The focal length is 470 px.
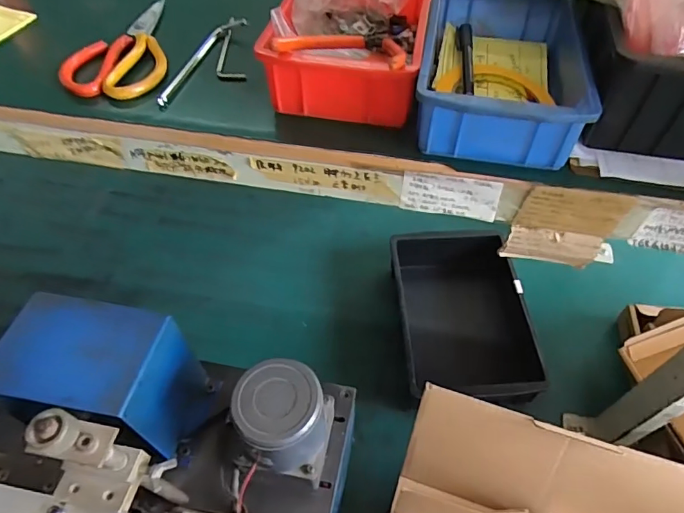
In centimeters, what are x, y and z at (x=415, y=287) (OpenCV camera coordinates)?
(12.5, 5.1, 79.0)

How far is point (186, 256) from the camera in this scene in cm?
91.7

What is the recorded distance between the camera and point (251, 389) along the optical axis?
40.6 centimetres

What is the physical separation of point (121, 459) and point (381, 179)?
29.0 centimetres

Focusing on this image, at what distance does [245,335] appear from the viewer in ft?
2.654

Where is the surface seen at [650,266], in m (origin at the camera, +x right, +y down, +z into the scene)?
(0.576, 0.018, 0.845)

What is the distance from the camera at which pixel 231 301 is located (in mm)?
859

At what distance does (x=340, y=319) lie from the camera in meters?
0.824

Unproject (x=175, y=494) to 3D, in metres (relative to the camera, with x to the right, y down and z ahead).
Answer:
(-0.159, 0.228, 0.462)

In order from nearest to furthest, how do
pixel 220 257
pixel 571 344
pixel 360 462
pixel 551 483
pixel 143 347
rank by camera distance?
pixel 143 347 < pixel 551 483 < pixel 360 462 < pixel 571 344 < pixel 220 257

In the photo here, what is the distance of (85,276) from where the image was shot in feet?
2.900

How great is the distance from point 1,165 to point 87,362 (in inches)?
34.15

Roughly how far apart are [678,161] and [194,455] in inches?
20.83

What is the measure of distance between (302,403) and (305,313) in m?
0.446

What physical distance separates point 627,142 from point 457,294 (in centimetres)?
45.7

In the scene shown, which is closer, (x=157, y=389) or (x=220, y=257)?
(x=157, y=389)

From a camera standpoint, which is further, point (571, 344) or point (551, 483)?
point (571, 344)

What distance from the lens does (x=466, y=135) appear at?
1.195ft

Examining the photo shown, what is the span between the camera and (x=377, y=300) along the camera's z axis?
830 mm

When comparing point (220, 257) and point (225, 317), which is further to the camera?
point (220, 257)

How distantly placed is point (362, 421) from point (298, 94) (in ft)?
1.578

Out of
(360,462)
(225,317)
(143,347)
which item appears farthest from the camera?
(225,317)

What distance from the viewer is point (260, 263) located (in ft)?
2.995
